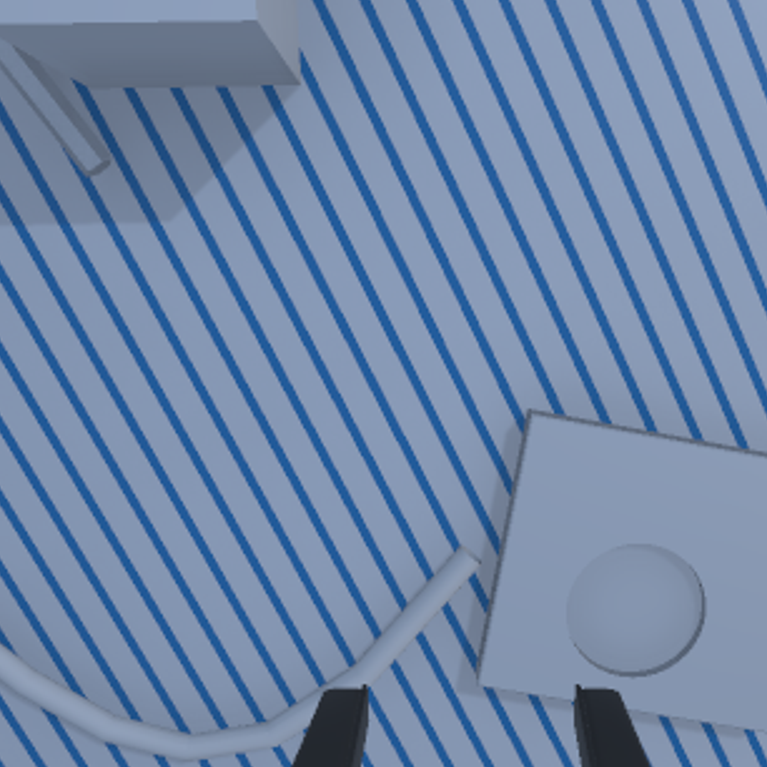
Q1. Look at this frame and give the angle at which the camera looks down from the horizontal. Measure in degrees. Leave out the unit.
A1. 83

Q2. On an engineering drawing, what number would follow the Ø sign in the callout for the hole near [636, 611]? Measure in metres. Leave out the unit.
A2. 0.03

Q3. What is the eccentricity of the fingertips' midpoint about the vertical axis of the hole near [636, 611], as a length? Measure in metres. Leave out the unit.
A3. 0.05

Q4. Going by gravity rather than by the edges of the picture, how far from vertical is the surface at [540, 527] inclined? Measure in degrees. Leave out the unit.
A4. 90

